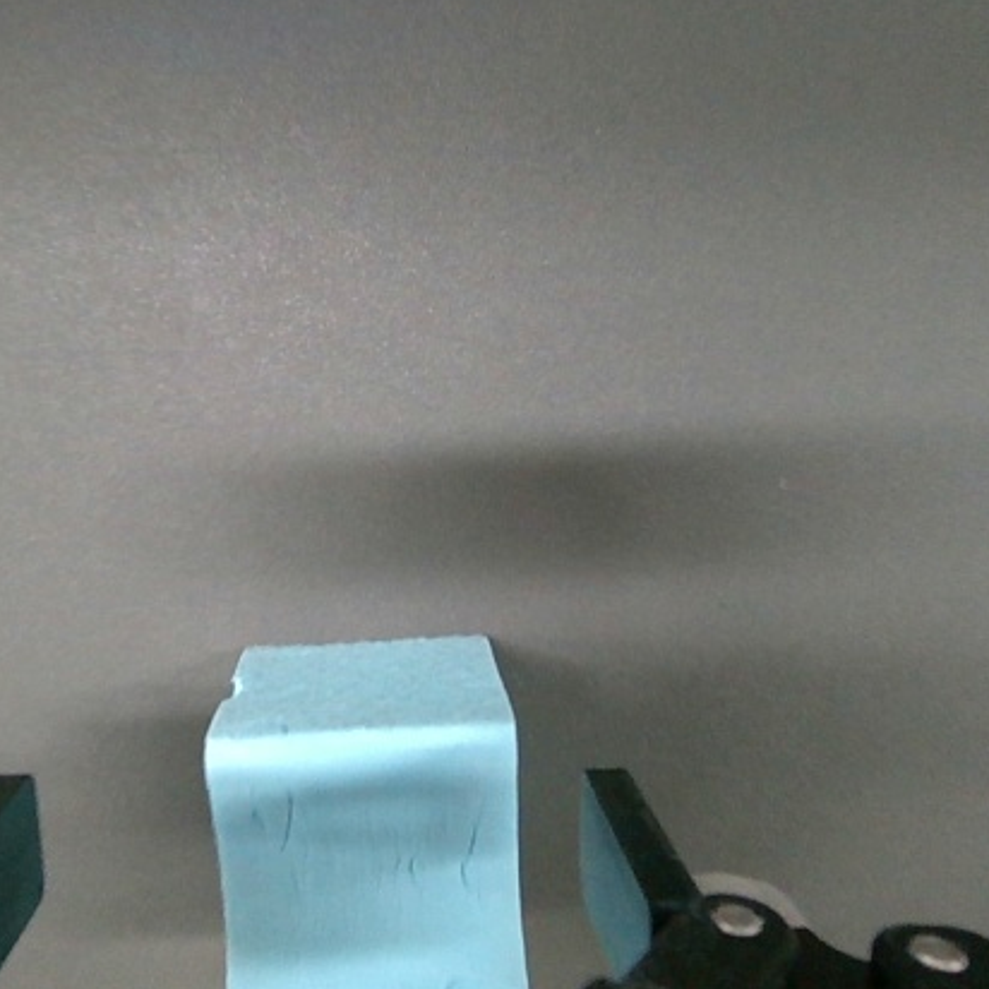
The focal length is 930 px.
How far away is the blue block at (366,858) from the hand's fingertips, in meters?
0.010 m
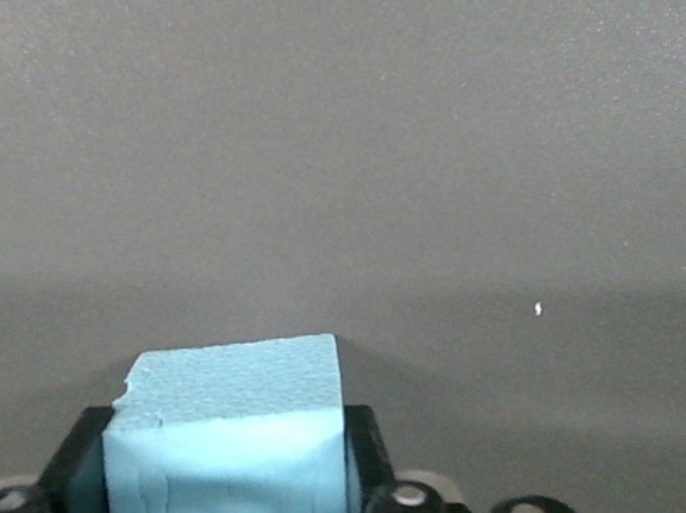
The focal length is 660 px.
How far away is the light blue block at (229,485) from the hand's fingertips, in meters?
0.021 m
